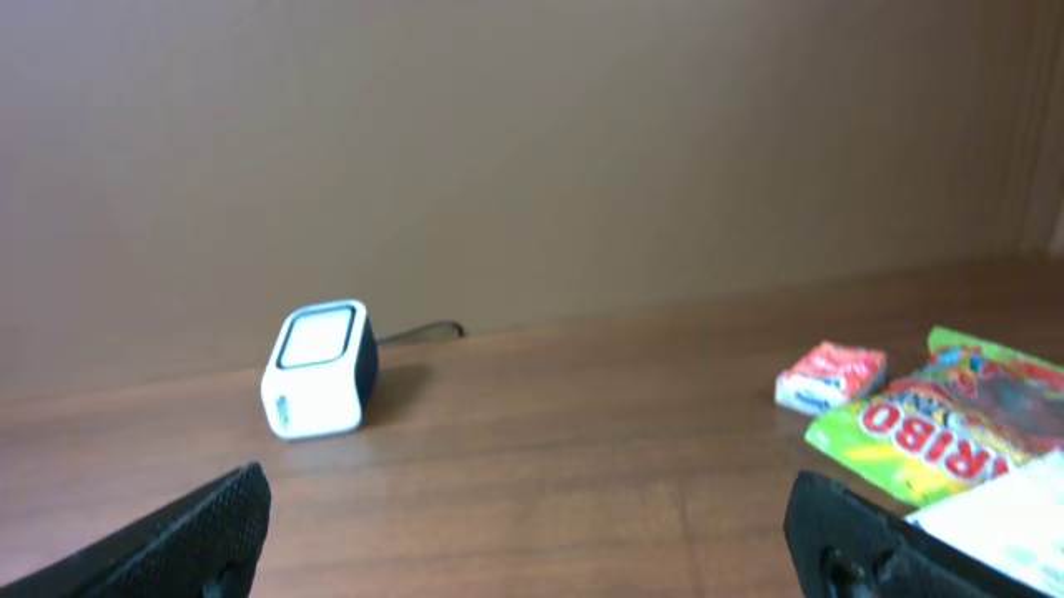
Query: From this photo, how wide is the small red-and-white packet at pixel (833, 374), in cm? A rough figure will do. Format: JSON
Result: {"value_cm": 9}
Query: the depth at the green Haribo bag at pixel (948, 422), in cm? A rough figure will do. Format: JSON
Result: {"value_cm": 34}
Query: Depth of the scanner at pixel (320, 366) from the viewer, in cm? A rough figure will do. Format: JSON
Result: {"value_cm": 50}
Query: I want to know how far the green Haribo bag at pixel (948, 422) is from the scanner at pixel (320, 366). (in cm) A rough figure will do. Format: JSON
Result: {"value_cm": 48}
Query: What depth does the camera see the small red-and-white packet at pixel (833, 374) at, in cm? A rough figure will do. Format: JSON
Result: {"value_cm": 41}
